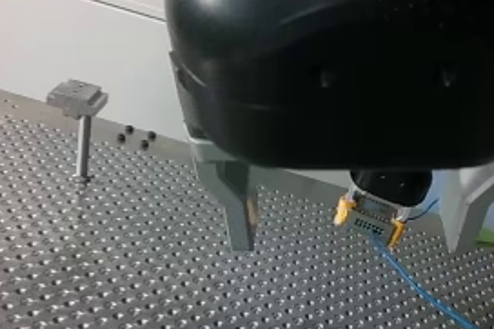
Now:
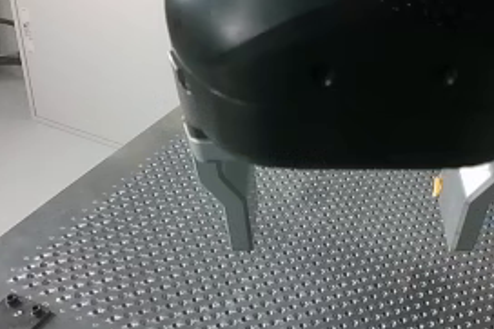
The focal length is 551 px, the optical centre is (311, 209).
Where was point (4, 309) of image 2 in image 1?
out of view
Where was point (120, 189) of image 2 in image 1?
out of view
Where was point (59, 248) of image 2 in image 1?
out of view
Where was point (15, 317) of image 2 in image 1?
out of view
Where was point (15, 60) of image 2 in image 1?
out of view
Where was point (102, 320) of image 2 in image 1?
out of view
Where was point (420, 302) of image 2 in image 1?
out of view
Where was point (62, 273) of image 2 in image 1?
out of view
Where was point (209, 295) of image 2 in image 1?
out of view
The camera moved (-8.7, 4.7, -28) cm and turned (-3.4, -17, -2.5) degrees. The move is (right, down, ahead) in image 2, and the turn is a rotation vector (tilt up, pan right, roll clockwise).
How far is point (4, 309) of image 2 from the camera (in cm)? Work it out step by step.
Match in image 1: out of view, so can't triangulate
Estimated depth ≈ 55.3 cm
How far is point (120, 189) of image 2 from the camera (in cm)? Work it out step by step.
Match in image 1: out of view, so can't triangulate
Estimated depth ≈ 73.8 cm
